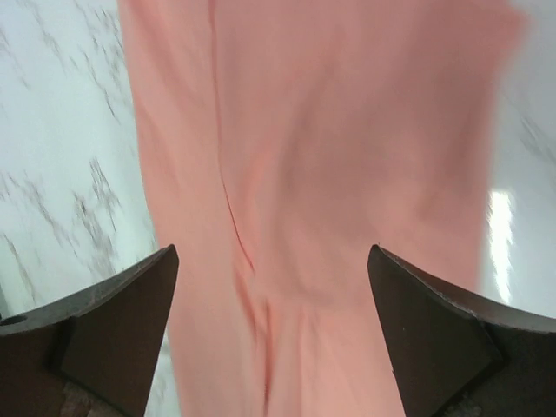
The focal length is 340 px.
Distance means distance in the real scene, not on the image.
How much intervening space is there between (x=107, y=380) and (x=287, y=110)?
0.545 ft

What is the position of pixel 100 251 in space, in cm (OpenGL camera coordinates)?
(-16.5, -4.0, -31.7)

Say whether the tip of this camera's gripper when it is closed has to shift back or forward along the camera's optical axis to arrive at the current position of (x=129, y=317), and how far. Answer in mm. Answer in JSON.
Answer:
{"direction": "back", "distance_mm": 48}

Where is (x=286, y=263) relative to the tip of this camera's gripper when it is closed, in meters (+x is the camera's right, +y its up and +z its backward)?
(0.009, -0.016, -0.084)

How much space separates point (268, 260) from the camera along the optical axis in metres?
0.238

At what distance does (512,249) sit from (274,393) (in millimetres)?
198

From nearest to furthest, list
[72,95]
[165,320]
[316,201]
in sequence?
[165,320] < [316,201] < [72,95]

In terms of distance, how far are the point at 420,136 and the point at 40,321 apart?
177 millimetres

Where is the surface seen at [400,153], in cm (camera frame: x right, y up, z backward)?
(6.7, 3.1, -18.5)

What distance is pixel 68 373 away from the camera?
0.236ft

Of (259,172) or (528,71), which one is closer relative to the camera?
(528,71)

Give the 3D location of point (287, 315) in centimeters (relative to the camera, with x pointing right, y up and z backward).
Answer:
(0.8, -7.6, -24.2)

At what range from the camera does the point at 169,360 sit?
1.022ft

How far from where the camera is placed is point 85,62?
0.269 m

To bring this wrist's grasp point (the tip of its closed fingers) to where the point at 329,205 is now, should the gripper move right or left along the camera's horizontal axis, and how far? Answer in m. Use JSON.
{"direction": "right", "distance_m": 0.035}

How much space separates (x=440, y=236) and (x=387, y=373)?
0.099m

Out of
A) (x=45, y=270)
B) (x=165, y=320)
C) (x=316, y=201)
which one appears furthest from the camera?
(x=45, y=270)

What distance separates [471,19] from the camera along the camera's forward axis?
0.157 m

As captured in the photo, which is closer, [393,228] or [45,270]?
[393,228]

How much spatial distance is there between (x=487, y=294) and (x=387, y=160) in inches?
3.57

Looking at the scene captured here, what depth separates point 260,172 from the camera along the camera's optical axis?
22.5 centimetres

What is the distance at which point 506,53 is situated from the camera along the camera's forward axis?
0.155m

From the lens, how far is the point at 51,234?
34.5cm

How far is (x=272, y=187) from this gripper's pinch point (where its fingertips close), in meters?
0.082

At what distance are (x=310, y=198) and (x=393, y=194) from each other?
0.050 meters

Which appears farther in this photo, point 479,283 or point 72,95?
point 72,95

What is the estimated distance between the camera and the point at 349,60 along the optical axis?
0.605 ft
